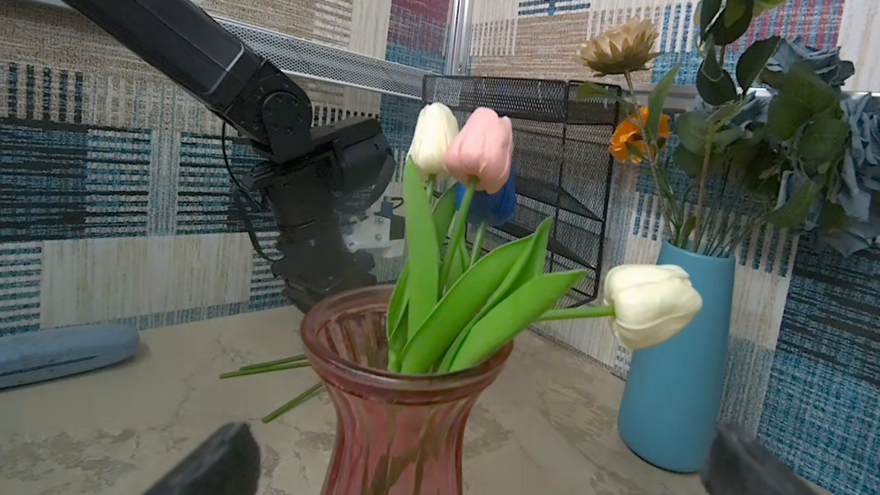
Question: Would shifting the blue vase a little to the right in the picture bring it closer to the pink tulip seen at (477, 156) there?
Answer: No.

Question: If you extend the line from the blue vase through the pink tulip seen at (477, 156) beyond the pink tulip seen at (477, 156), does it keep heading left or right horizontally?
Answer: Left.

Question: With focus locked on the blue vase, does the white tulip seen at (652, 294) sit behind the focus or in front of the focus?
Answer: In front of the focus.

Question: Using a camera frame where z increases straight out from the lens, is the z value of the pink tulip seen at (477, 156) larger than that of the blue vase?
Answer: No.

